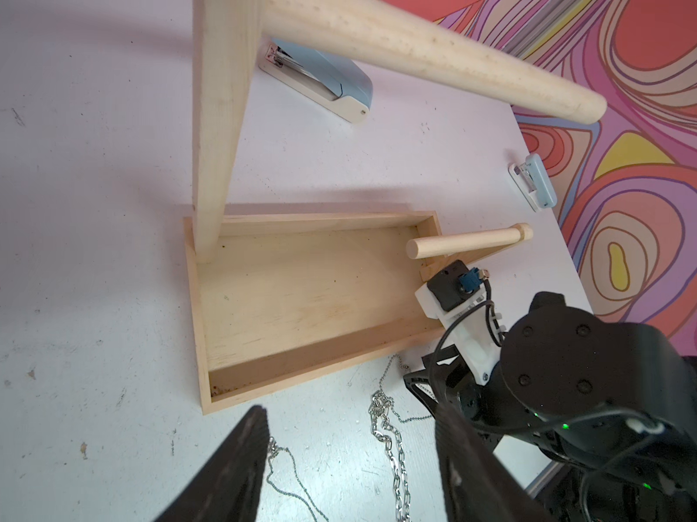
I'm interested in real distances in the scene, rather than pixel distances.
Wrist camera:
(1) how far pixel <550, 208> from pixel <554, 364>
Solution: 581 millimeters
(2) Tell me the depth offset from pixel <554, 364> to pixel <387, 246>.
Solution: 223 millimeters
(3) Pixel <550, 208> — depth?
Solution: 624 millimeters
(4) Estimate depth: pixel <179, 400>.
Solution: 245 millimeters
(5) quick check: pixel <347, 210> or pixel <663, 316> closer to cam?
Solution: pixel <347, 210>
